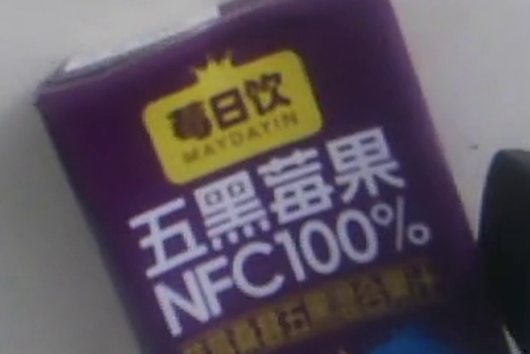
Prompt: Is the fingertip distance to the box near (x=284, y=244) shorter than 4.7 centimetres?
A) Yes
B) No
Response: A

